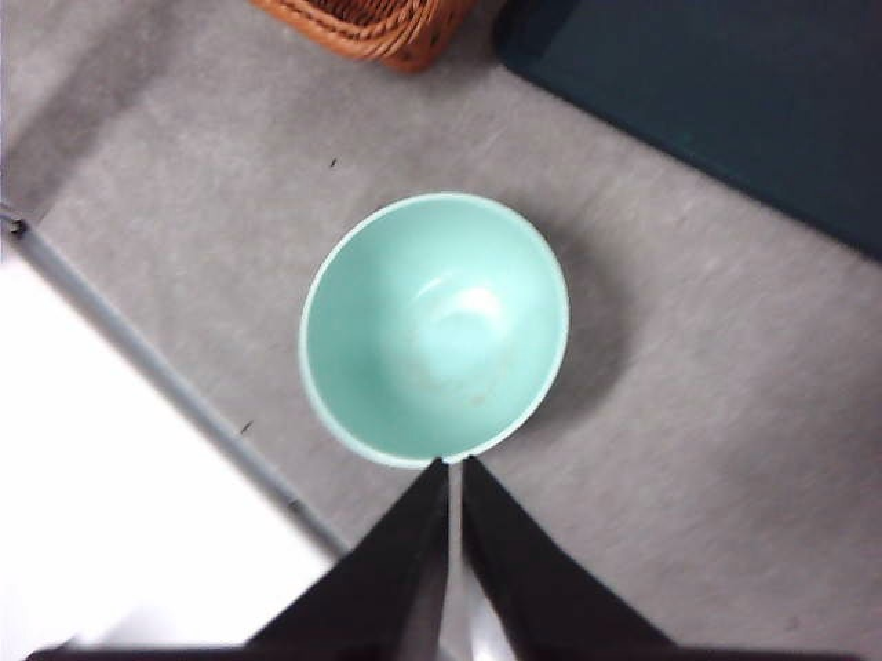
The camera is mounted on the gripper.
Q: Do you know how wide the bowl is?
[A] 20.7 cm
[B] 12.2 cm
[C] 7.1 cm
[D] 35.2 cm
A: B
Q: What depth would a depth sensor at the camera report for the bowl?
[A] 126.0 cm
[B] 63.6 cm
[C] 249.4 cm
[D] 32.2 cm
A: D
